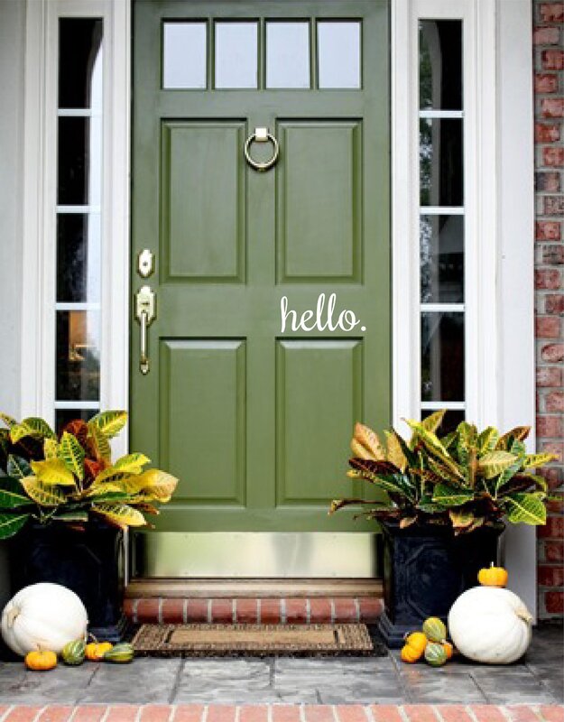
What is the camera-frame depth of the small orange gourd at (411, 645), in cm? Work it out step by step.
Edges: (413, 632), (413, 663)
True span across the line of sight ~ 9.8 cm
Apparent span = 663 - 632 = 31 px
Focal length ~ 1050 px
Depth = focal length * true span / apparent span = 1050 * 9.8 / 31 = 331.9 cm
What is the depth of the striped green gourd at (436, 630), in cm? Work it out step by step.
Edges: (435, 617), (435, 642)
True span across the line of sight ~ 7.9 cm
Apparent span = 642 - 617 = 25 px
Depth = focal length * true span / apparent span = 1050 * 7.9 / 25 = 331.8 cm
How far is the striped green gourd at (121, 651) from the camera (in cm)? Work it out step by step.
Edges: (104, 654), (134, 654)
True span across the line of sight ~ 9.3 cm
Apparent span = 134 - 104 = 30 px
Depth = focal length * true span / apparent span = 1050 * 9.3 / 30 = 325.5 cm
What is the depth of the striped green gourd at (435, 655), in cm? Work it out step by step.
Edges: (435, 642), (435, 666)
True span across the line of sight ~ 7.4 cm
Apparent span = 666 - 642 = 24 px
Depth = focal length * true span / apparent span = 1050 * 7.4 / 24 = 323.8 cm
